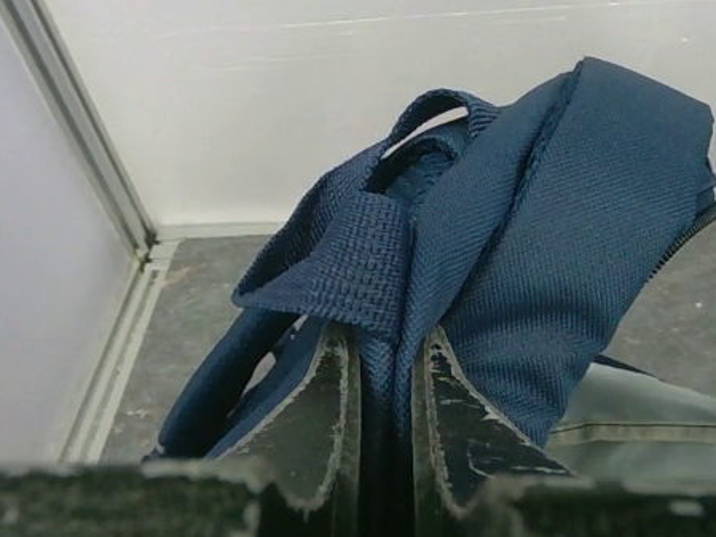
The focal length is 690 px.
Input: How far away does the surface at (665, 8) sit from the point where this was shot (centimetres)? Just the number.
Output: 59.8
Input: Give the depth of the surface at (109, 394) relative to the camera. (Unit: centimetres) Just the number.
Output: 68.7
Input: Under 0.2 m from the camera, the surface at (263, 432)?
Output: yep
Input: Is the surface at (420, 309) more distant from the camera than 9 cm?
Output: yep
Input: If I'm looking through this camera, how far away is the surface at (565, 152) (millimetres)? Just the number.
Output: 150
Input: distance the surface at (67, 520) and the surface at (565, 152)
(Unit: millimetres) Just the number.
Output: 136
